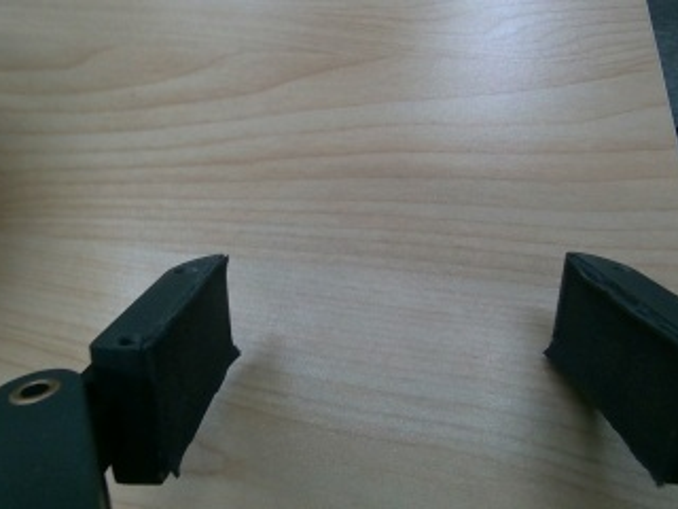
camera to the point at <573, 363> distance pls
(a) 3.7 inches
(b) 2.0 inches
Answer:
(a)
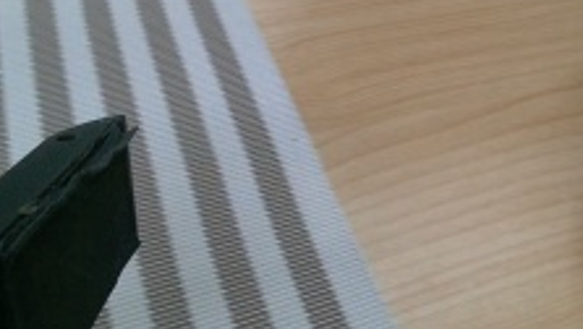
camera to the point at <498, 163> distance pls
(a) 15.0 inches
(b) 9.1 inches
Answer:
(b)
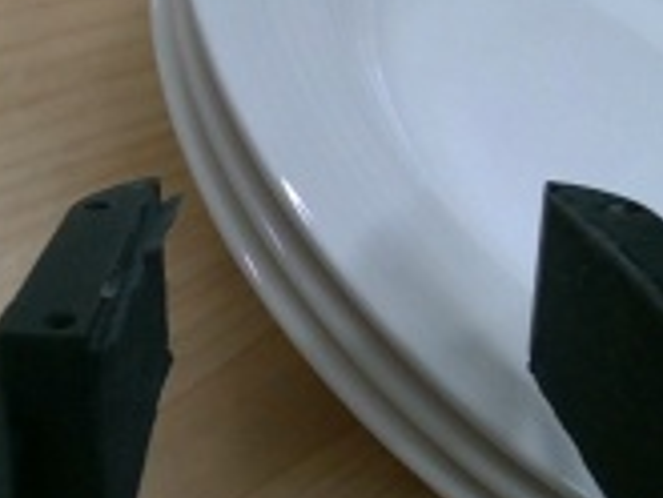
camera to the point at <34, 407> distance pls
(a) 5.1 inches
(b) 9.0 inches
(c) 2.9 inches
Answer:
(c)
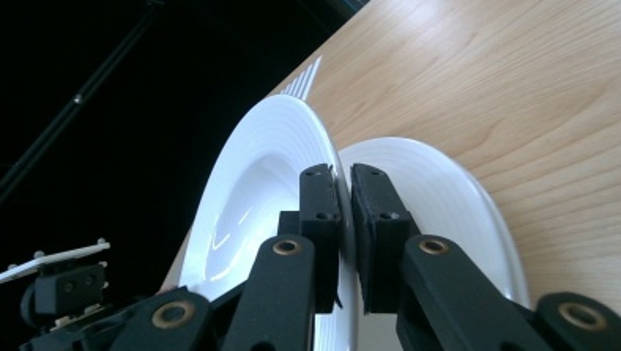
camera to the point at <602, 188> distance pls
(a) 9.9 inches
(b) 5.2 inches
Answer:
(b)
